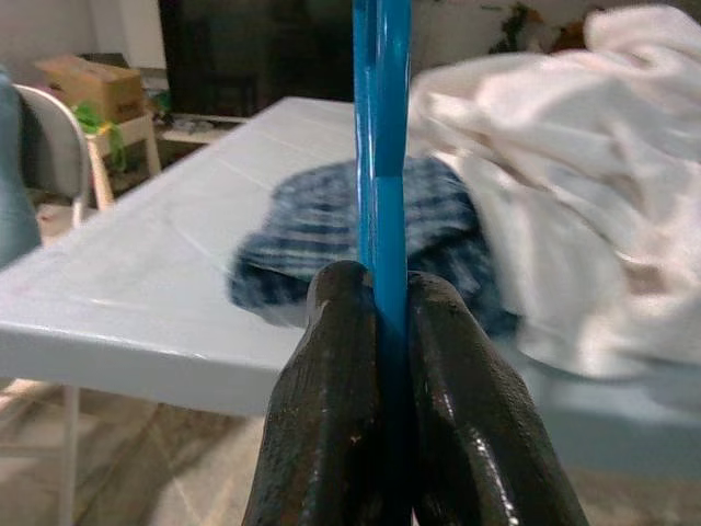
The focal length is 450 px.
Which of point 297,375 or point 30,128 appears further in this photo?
point 30,128

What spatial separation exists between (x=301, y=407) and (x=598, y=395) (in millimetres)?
214

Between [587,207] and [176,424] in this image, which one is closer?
[587,207]

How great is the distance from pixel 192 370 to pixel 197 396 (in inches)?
0.73

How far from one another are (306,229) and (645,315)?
0.19m

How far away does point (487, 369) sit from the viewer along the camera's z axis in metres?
0.06

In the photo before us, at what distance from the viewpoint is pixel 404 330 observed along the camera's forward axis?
7.6cm

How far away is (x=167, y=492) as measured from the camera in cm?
92.3

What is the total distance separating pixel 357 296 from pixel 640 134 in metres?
0.26

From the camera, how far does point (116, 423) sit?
105.8 centimetres

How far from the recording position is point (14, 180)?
31.44 inches

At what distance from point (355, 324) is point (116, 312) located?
0.24 m

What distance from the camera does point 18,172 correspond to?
2.664 ft

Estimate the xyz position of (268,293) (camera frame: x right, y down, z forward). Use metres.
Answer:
(-0.053, 0.019, 0.274)

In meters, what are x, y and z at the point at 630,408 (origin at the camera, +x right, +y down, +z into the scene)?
(0.136, 0.072, 0.219)

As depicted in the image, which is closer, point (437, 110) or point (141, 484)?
point (437, 110)

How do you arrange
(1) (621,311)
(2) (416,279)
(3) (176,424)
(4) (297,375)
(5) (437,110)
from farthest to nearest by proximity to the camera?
(3) (176,424)
(5) (437,110)
(1) (621,311)
(2) (416,279)
(4) (297,375)

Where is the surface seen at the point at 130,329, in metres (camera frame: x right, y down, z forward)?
(-0.126, 0.038, 0.250)

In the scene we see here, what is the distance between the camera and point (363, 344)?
0.07 meters

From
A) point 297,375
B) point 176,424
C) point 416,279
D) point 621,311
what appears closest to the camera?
point 297,375

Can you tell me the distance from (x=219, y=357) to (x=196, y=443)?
3.006 ft

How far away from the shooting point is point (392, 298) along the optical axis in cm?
7.7

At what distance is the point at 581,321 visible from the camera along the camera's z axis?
233 mm
